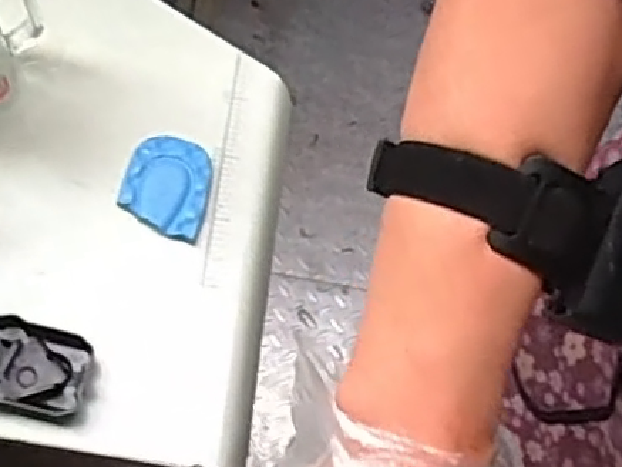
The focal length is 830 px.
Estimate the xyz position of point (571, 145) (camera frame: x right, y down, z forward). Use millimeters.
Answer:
(87, -30, 298)

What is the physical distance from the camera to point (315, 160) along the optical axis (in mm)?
1521

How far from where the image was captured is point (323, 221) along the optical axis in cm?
146.5

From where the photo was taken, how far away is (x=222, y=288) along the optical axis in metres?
0.577

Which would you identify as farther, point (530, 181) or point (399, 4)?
point (399, 4)

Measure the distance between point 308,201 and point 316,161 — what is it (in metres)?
0.088

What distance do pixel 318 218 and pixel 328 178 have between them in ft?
0.267

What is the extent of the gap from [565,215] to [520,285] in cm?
2.8

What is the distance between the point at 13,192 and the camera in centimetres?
57.6

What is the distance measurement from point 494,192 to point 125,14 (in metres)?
0.435

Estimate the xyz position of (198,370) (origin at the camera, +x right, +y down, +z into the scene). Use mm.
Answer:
(-75, 92, 554)

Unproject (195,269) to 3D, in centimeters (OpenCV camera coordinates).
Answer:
(-8.0, 2.5, 57.6)

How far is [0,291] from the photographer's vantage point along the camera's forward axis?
0.546 m

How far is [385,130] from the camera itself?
159.0 cm

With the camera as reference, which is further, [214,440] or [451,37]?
[214,440]

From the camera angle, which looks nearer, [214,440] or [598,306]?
[598,306]

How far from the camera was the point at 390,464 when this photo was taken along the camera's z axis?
11.56 inches

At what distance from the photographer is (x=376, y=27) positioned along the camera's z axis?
166.7 cm

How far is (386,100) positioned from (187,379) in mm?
1138

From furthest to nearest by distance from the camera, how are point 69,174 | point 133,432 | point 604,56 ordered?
point 69,174
point 133,432
point 604,56

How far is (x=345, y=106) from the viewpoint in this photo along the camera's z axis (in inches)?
62.66

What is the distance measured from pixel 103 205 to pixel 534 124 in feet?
1.192

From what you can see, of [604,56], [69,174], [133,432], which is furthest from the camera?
[69,174]
